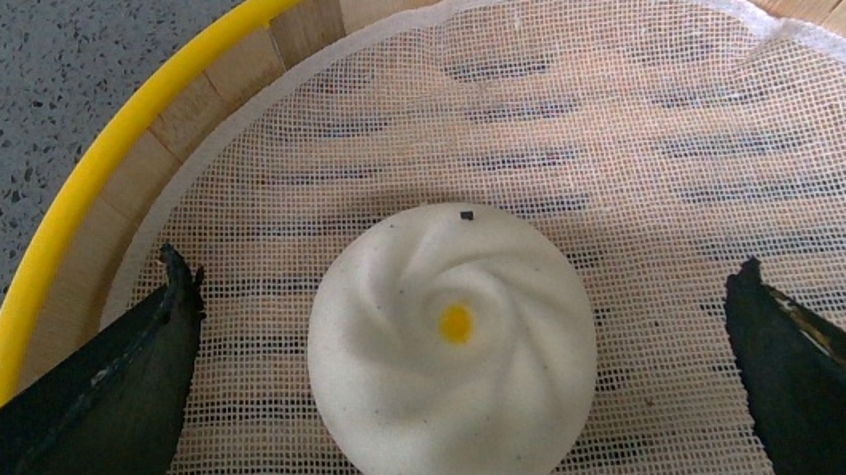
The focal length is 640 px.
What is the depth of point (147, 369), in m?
0.081
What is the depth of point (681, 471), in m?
0.127
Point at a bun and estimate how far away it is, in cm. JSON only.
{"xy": [451, 353], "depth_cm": 10.6}
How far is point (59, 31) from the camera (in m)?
0.216
